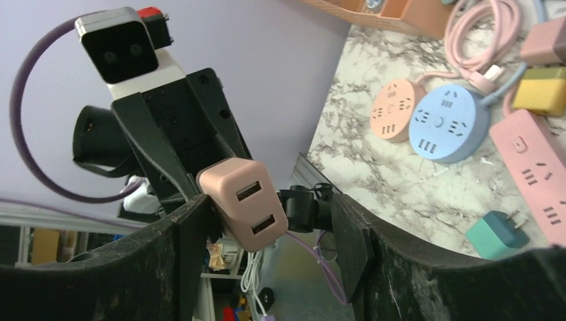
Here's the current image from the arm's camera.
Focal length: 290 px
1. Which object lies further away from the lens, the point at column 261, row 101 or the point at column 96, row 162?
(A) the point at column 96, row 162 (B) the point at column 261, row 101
B
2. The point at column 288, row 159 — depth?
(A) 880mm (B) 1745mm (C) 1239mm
A
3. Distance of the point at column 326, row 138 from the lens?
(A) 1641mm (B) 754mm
B
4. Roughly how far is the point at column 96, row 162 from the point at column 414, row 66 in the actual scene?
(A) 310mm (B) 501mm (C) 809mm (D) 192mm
B
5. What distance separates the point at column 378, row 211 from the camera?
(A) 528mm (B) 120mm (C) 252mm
A
